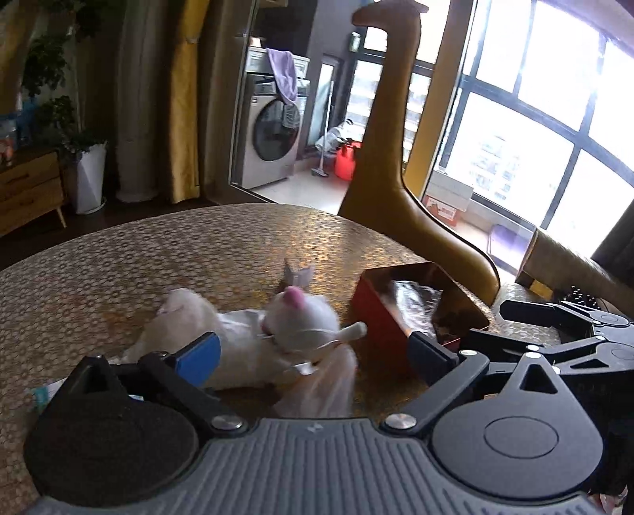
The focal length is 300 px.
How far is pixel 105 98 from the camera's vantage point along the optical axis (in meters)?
1.137

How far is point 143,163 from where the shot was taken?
4.594 feet

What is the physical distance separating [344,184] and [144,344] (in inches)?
88.61

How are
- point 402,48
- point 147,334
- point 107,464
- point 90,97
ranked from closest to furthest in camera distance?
point 107,464, point 147,334, point 402,48, point 90,97

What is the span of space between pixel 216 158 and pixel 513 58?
2345 millimetres

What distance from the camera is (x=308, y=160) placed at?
8.061ft

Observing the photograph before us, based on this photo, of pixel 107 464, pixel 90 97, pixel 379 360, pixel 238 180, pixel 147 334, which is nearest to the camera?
pixel 107 464

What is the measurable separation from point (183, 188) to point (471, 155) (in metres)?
2.175

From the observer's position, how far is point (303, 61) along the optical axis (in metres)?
1.727

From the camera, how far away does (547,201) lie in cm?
187.4

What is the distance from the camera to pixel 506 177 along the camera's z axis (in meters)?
2.011

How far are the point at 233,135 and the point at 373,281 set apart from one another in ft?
4.352

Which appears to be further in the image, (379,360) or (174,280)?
(174,280)

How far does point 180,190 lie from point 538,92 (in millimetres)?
2675

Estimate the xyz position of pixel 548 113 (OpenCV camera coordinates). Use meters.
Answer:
(1.846, -1.171, 1.559)

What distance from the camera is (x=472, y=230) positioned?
7.091 ft

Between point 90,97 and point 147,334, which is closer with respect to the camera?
point 147,334

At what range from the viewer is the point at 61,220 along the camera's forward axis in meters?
1.143

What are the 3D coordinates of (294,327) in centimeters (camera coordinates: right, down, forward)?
(-2.3, 7.4, 33.4)

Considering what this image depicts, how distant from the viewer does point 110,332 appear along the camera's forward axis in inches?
13.37

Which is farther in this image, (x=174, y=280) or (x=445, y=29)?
(x=445, y=29)

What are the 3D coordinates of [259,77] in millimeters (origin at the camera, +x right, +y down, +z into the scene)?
(-317, -1078, 1471)

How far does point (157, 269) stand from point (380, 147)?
28.41 inches
